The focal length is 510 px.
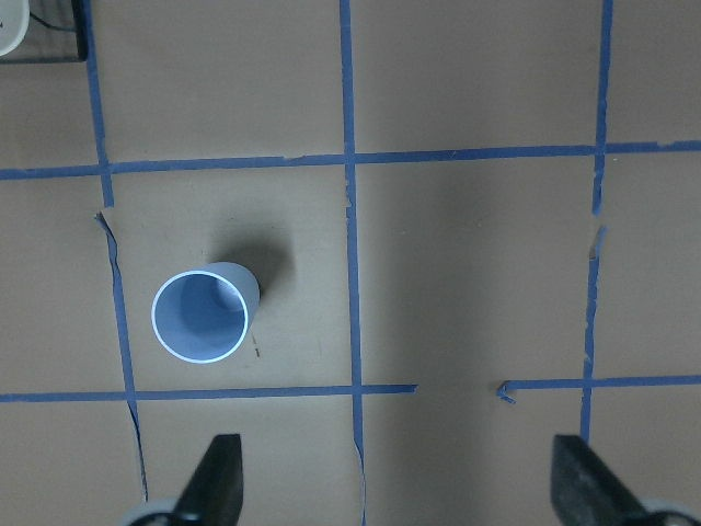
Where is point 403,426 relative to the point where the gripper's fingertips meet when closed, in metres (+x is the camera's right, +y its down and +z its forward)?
(0.041, 0.116, 0.384)

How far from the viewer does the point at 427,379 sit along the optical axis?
53.5cm

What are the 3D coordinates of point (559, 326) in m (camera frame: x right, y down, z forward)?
(0.211, 0.063, 0.522)

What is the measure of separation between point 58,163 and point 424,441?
18.50 inches

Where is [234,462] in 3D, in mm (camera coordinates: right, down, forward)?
(-32, 54, 138)

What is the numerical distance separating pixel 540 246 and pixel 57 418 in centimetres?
54.2

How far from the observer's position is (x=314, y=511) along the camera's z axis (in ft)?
1.85

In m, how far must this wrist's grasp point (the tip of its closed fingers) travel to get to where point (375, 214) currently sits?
0.36

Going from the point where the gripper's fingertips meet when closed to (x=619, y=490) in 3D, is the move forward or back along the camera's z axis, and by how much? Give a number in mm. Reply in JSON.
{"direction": "back", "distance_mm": 46}

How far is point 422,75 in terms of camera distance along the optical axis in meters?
0.48

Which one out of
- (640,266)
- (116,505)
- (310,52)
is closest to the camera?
(310,52)

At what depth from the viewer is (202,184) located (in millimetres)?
502

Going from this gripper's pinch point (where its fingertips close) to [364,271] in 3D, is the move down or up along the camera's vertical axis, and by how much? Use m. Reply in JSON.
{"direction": "up", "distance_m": 0.051}

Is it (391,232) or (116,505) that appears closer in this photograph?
(391,232)

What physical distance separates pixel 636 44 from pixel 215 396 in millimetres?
542

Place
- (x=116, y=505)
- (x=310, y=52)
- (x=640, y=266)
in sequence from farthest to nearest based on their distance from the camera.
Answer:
1. (x=116, y=505)
2. (x=640, y=266)
3. (x=310, y=52)

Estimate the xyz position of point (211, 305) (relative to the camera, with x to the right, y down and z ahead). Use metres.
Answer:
(-0.145, 0.041, 0.520)

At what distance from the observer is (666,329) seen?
0.52 meters

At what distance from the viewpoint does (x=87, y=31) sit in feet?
1.56

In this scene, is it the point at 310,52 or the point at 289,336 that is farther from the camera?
the point at 289,336

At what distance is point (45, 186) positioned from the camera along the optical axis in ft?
1.65

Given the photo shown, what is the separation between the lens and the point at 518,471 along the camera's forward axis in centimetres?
55.2

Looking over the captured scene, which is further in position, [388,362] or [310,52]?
[388,362]

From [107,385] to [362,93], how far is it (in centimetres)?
40.2

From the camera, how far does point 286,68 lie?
48.1 centimetres

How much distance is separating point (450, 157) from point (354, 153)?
0.307ft

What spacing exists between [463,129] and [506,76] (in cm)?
6.2
